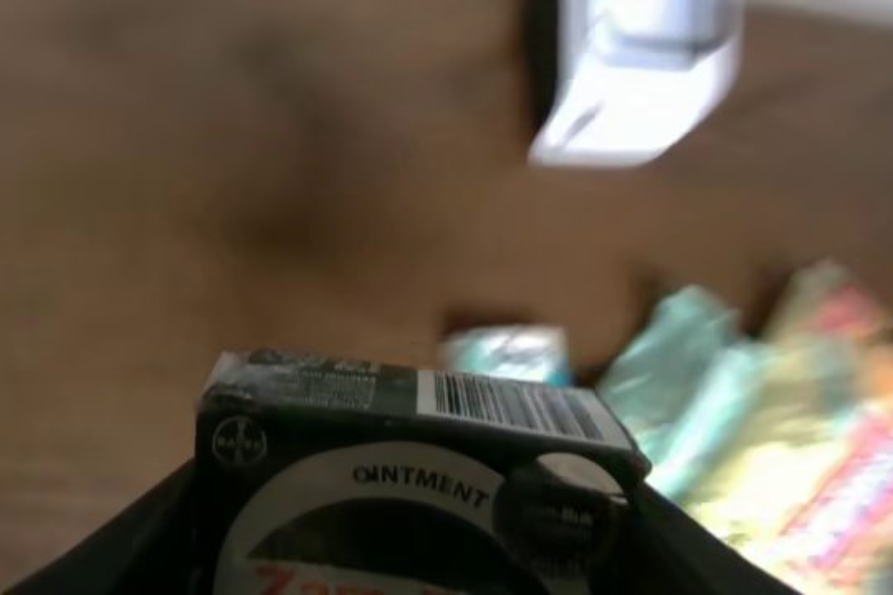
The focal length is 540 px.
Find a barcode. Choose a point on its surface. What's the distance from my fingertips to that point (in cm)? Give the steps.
Where the fingertips would meet: at (382, 488), depth ~ 9.5 cm
Barcode: at (536, 407), depth ~ 7.7 cm
Forward = object depth - fingertip depth = 7.7 - 9.5 = -1.8 cm
Right of the fingertips ~ 2.2 cm
Down from the fingertips ~ -1.8 cm
Distance = sqrt(forward**2 + right**2 + down**2) = sqrt((-1.8)**2 + 2.2**2 + (-1.8)**2) = 3.4 cm
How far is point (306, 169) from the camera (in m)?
0.275
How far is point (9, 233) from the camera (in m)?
0.239
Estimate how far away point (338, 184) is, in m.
0.277
